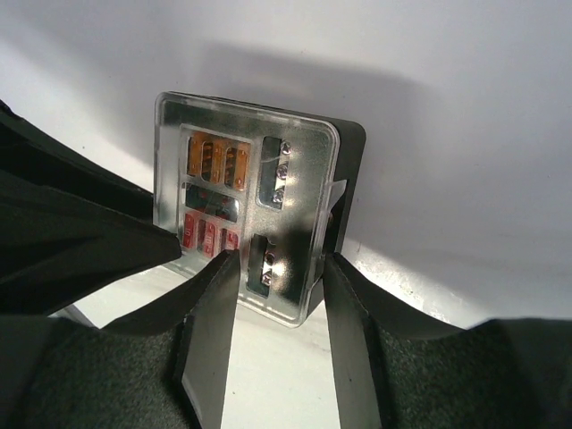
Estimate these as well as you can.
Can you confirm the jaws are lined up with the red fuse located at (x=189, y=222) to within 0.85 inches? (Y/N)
N
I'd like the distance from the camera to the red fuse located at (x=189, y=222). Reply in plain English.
The red fuse located at (x=189, y=222) sits 6.3 inches from the camera.
